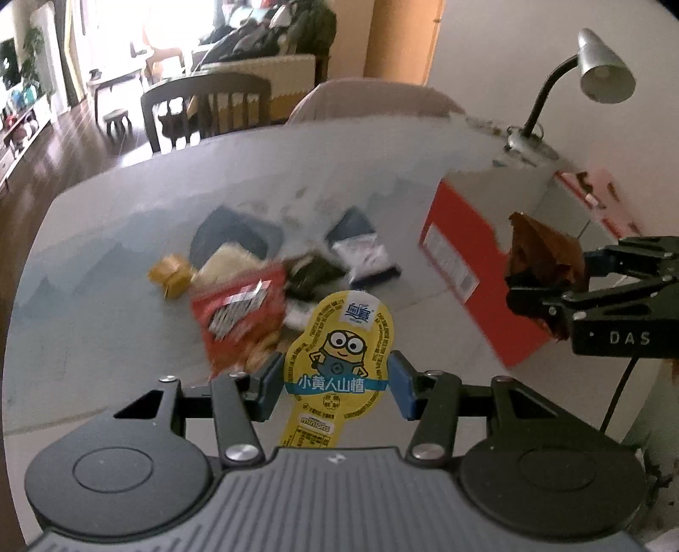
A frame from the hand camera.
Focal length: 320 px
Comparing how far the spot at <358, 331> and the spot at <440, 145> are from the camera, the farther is the spot at <440, 145>.
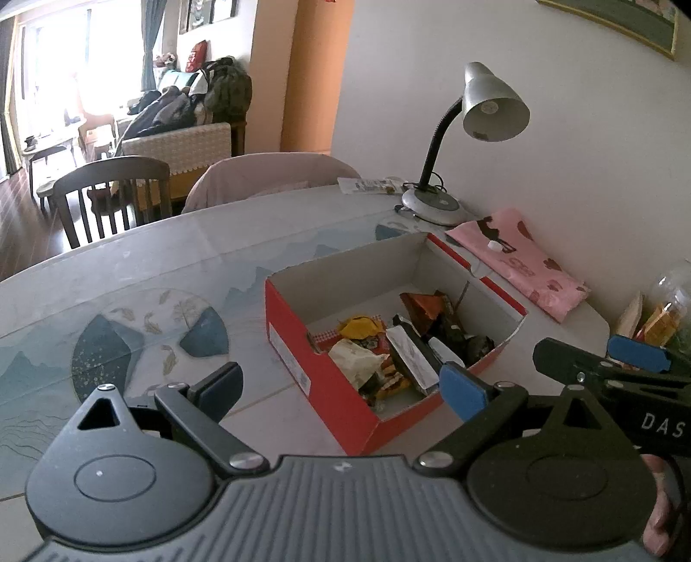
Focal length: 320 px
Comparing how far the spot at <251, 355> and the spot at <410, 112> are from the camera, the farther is the spot at <410, 112>.
